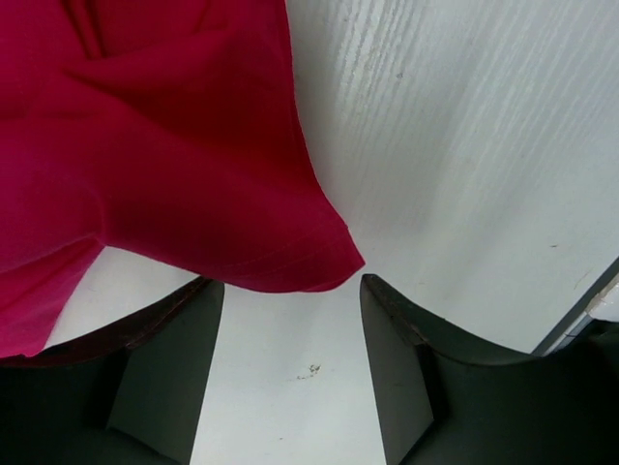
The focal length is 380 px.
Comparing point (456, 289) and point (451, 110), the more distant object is point (456, 289).
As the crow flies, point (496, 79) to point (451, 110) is 1.8 centimeters.
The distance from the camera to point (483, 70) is 13.0 centimeters.
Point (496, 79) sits 13.3 centimeters from the camera.
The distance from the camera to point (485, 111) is 13.9 centimeters.
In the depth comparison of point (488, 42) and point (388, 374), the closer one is point (388, 374).
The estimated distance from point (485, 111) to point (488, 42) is 2.4 centimeters.
